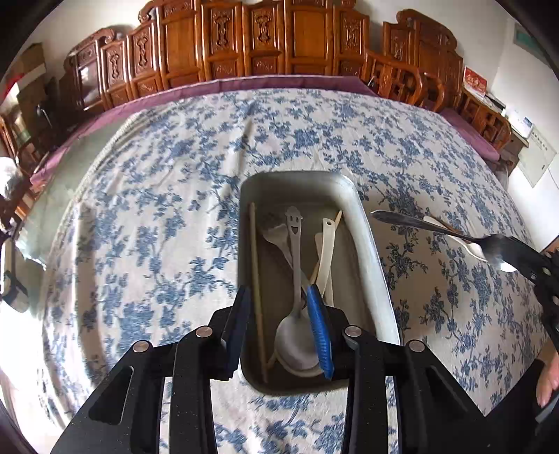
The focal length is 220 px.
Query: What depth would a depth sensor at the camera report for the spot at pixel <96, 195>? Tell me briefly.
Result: 28.9 centimeters.
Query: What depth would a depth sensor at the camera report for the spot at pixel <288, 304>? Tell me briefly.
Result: 20.5 centimeters.
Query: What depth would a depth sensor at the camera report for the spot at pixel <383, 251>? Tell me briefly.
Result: 23.8 centimeters.
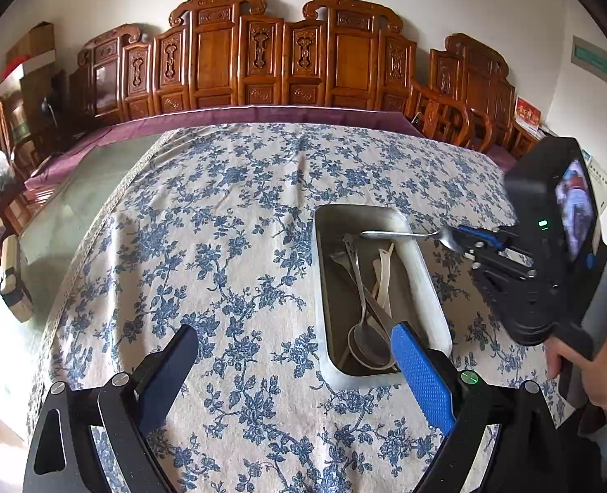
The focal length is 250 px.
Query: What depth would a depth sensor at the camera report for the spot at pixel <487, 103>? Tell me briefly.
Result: 109.9 centimeters.
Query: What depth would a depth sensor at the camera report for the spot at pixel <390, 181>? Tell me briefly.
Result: 47.4 centimeters.
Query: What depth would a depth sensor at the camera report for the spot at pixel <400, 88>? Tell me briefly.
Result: 110.9 centimeters.
